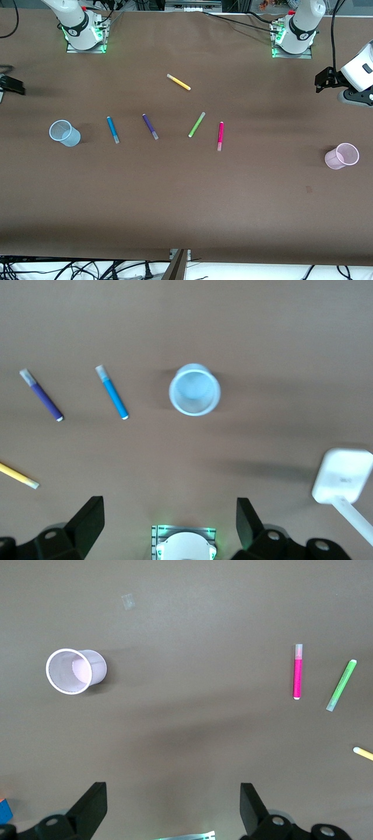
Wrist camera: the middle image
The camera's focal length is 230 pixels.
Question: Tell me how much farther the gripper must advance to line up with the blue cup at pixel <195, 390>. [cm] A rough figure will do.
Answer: about 36 cm

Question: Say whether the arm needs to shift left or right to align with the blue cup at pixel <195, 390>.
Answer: right

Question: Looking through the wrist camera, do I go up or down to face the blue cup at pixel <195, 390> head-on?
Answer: up

